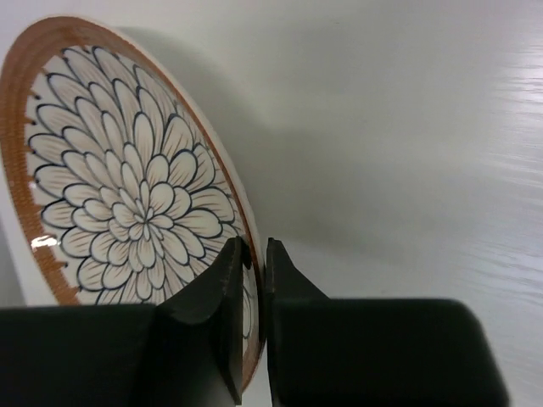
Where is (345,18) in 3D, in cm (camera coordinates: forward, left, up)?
(12.0, -2.6, 6.8)

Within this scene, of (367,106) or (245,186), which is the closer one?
(367,106)

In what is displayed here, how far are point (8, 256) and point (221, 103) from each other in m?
0.32

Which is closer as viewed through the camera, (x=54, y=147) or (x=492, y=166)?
(x=492, y=166)

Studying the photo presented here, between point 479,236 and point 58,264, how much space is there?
0.742ft

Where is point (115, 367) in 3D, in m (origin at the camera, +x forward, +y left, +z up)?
(0.029, 0.014, -0.015)

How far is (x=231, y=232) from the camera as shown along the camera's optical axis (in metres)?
0.17

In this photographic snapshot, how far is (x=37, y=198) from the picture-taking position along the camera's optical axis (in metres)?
0.19

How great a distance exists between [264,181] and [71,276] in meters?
0.14

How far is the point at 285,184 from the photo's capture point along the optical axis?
0.15m

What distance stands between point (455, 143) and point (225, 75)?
10.0 cm

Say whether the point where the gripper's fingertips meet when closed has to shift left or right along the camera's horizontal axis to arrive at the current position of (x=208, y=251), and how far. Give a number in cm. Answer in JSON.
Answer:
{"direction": "left", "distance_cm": 2.8}

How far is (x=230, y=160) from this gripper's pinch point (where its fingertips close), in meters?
0.04

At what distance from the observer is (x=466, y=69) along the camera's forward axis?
109 mm

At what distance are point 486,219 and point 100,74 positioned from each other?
0.17 meters

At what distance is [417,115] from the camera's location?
0.12 metres

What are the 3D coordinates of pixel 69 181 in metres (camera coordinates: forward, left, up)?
(0.194, 0.120, 0.013)

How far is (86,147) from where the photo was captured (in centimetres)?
18.2

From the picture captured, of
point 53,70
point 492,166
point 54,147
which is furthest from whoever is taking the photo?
point 54,147

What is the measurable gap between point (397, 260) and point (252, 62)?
10.5 cm

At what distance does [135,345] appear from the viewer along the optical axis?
0.102 ft

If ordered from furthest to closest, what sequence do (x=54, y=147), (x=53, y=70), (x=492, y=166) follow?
(x=54, y=147) > (x=53, y=70) > (x=492, y=166)

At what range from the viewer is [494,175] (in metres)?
0.12

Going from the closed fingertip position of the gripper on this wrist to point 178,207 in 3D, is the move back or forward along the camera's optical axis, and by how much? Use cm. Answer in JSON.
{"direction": "forward", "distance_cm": 2.6}

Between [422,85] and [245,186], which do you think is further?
[245,186]

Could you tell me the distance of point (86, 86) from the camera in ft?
0.53

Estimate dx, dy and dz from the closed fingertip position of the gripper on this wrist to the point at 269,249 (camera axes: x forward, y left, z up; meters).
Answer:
(-0.026, -0.005, 0.002)
